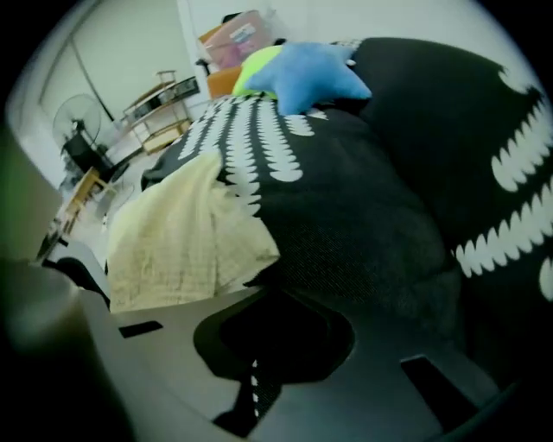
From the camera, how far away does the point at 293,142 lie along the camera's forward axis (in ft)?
0.692

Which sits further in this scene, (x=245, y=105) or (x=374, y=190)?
(x=245, y=105)

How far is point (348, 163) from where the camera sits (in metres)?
0.182

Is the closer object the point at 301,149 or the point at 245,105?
the point at 301,149

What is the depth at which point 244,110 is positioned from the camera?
0.298 meters

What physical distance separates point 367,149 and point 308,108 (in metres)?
0.187

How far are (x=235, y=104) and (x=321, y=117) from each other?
0.928 ft

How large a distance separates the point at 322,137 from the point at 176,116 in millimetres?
1833

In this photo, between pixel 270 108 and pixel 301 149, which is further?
pixel 270 108

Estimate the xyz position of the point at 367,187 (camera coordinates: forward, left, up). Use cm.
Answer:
(16.2, -12.8, 4.9)

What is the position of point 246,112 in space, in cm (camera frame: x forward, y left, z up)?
(29.1, 8.5, 29.9)

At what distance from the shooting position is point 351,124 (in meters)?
0.224

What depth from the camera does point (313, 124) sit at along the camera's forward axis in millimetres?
235

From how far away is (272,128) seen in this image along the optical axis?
238 mm

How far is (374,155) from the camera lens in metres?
0.183

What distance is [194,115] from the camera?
3.621 feet

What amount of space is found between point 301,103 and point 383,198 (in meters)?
0.279
